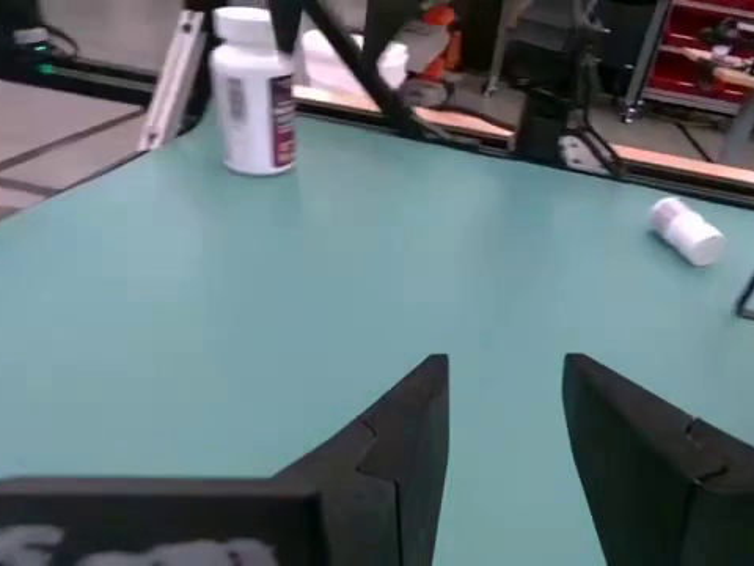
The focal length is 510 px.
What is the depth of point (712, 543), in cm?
5.5
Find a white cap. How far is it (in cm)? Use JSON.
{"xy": [242, 24], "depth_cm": 39.6}
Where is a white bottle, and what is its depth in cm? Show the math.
Position in the image: (250, 65)
Endpoints: (214, 92), (291, 88)
Size in pixels = sqrt((291 - 214)^2 + (92 - 88)^2) = 77 px
Real size ≈ 6.2 cm
Distance = focal length * real size / size in pixels = 510 * 6.2 / 77 = 41.1 cm
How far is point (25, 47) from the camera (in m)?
0.56
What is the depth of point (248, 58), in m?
0.41
